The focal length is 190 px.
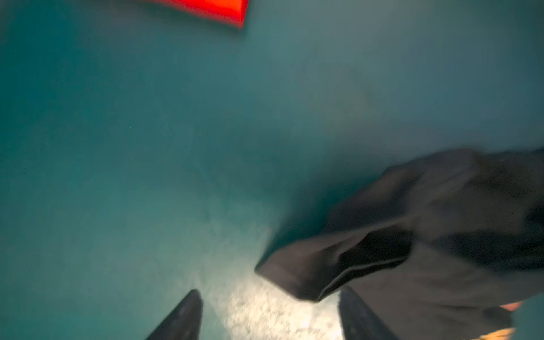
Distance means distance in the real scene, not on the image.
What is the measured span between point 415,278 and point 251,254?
181 mm

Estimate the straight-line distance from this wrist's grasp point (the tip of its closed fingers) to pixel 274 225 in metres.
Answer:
0.109

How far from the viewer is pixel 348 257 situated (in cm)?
20.2

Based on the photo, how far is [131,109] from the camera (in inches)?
7.97

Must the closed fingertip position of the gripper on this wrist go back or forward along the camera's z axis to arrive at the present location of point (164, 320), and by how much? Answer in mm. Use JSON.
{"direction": "back", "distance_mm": 23}

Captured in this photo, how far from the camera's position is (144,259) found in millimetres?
195

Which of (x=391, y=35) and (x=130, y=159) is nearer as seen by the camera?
(x=130, y=159)

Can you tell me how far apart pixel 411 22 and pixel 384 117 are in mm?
114

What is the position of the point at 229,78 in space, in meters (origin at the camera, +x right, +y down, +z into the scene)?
(-0.044, -0.101, 0.209)

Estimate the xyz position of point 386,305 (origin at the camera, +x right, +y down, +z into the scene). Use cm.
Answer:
(12.6, 12.9, 20.4)

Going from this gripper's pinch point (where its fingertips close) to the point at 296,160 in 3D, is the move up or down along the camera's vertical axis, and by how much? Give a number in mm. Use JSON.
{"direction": "up", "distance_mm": 67}

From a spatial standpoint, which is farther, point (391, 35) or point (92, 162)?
point (391, 35)

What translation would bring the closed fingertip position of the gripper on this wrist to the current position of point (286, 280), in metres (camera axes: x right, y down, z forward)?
(0.018, 0.051, 0.106)

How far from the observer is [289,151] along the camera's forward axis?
0.208 metres

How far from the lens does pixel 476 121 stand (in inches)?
8.75

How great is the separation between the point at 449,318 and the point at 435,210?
4.32 inches

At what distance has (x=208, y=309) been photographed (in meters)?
0.195

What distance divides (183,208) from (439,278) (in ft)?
0.943

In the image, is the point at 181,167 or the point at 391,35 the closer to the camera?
the point at 181,167

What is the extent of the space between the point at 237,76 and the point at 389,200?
8.34 inches

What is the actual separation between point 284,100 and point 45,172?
259 mm

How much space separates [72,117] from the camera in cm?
20.0

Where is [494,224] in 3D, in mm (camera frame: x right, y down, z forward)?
(257, 51, 216)

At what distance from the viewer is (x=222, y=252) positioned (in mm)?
199

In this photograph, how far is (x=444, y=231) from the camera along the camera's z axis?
213mm
